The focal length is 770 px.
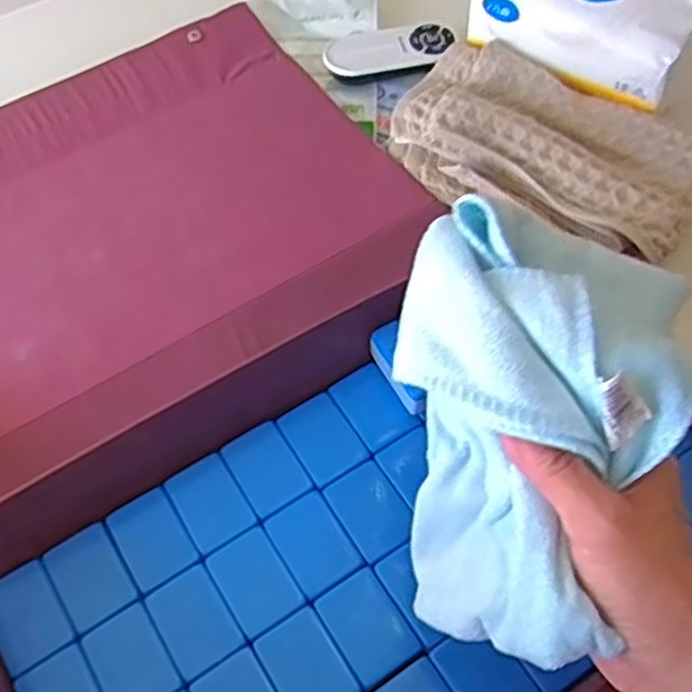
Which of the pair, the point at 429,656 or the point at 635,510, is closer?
the point at 635,510

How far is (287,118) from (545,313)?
1.217ft

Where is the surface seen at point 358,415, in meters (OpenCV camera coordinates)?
(0.007, 0.040, 0.448)

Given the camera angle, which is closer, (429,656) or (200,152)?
(429,656)

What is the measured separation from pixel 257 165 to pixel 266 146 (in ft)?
0.071

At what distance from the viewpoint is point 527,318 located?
0.292 metres

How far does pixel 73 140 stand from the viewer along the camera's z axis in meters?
0.597

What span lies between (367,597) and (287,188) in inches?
11.53

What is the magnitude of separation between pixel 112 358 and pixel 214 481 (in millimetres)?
107

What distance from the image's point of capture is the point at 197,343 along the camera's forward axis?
0.480m

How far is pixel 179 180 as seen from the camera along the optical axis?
55.6cm

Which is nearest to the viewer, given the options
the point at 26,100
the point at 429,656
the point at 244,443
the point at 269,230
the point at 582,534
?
the point at 582,534

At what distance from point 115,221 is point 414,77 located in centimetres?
26.9

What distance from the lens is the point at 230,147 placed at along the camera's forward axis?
579 mm

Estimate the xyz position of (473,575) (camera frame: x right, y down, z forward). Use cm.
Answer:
(5.3, 9.6, 32.2)

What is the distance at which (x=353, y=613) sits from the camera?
393 mm

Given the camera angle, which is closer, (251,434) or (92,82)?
(251,434)

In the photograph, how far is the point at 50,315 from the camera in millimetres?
494

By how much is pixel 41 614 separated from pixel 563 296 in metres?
0.306

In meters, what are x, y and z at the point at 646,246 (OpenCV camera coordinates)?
(0.192, -0.064, 0.491)

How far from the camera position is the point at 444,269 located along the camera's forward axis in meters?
0.312

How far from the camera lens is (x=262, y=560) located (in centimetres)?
40.7

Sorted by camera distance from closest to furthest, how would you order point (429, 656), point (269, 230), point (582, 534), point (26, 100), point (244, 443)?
point (582, 534)
point (429, 656)
point (244, 443)
point (269, 230)
point (26, 100)
